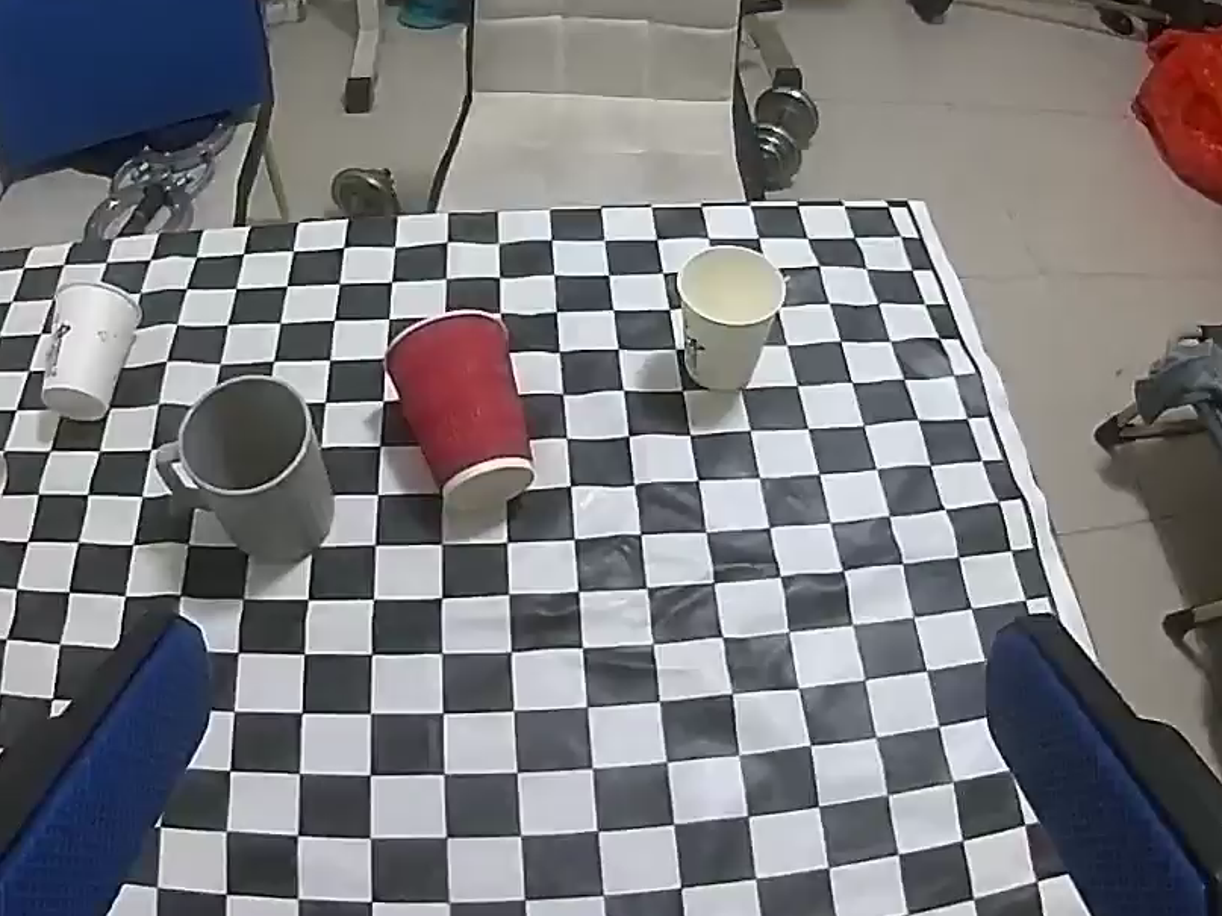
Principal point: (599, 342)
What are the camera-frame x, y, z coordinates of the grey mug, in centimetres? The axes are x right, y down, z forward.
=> (-22.9, 6.7, 57.9)
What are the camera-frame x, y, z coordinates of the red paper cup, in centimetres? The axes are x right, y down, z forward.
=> (-9.5, 0.9, 60.1)
